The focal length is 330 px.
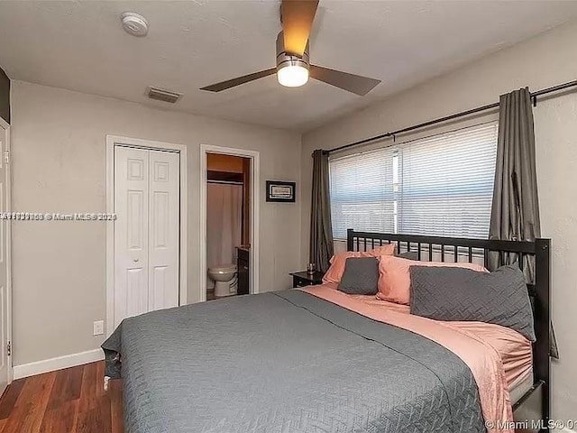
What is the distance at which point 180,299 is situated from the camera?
3562 millimetres

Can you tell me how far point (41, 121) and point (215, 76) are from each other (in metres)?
1.62

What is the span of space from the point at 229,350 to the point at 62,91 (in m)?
2.85

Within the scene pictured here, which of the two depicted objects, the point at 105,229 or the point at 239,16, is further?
the point at 105,229

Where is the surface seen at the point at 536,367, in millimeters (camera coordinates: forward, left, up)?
(1928, -1467, -892)

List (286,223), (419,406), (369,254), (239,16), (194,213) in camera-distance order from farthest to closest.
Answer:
(286,223) → (194,213) → (369,254) → (239,16) → (419,406)

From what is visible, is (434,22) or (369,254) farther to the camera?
(369,254)

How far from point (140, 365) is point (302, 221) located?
310 cm

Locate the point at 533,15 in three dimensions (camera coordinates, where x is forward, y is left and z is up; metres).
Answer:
(1.86, -1.40, 1.14)

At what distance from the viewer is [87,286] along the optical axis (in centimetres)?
307

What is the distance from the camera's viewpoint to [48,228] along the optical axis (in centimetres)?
288

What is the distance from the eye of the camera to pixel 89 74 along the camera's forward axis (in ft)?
8.59

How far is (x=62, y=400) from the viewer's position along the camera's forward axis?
2.44 m

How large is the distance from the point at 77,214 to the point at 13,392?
1.48 meters

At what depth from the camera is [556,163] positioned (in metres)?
1.98

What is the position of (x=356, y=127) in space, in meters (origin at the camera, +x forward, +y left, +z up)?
(3.52, -0.73, 0.96)

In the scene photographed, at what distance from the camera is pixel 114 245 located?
319 centimetres

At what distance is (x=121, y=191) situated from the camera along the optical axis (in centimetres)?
322

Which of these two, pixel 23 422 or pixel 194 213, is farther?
pixel 194 213

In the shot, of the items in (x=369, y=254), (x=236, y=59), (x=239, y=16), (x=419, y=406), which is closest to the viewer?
(x=419, y=406)

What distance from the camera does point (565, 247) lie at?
1.95m

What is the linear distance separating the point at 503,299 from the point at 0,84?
3.81 m

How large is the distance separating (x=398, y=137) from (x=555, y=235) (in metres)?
1.49
